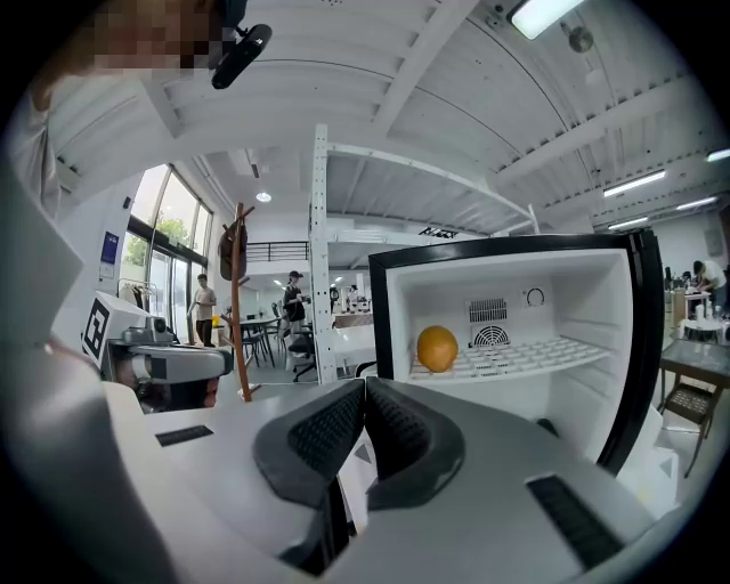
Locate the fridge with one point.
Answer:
[623, 343]

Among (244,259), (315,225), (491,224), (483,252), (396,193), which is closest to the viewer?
(483,252)

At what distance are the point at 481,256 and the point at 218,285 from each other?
626.4 cm

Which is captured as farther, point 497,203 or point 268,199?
point 268,199

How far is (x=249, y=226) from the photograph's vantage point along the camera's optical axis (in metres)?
5.476

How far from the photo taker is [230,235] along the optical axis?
65.4 centimetres

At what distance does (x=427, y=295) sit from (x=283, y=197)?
6.007 meters

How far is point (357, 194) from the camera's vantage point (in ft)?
3.198

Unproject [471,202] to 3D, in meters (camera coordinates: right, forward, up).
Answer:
(0.771, 1.060, 0.658)

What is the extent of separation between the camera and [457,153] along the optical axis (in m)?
1.629

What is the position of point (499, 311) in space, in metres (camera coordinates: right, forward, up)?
(0.297, 0.329, -0.044)

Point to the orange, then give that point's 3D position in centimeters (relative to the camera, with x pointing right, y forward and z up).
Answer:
(438, 348), at (10.7, 23.8, -8.3)

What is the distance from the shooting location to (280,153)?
3.204 m

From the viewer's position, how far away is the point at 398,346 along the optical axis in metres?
0.205

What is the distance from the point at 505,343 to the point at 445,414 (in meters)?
0.380

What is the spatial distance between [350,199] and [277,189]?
493.8 centimetres

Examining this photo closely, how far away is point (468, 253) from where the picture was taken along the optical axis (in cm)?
17.7

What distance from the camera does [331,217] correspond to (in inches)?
47.49

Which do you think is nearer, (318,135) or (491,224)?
(318,135)
